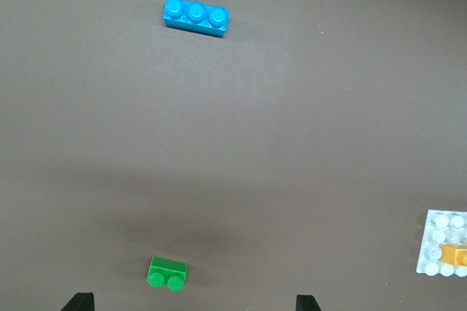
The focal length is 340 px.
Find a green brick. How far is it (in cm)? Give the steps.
Location: (165, 271)
Edges: (148, 270), (184, 278)
Size in pixels = sqrt((184 - 148)**2 + (278 - 270)**2) = 37 px
Actual size ~ 6.2 cm
Distance = focal length * actual size / size in pixels = 340 * 6.2 / 37 = 57.0 cm
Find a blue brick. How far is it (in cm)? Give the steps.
Location: (194, 16)
Edges: (164, 10), (227, 23)
Size in pixels = sqrt((227 - 164)**2 + (23 - 10)**2) = 64 px
Actual size ~ 9.3 cm
Distance = focal length * actual size / size in pixels = 340 * 9.3 / 64 = 49.4 cm
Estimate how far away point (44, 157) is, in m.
0.556
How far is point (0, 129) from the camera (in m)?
0.541
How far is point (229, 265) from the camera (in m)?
0.625
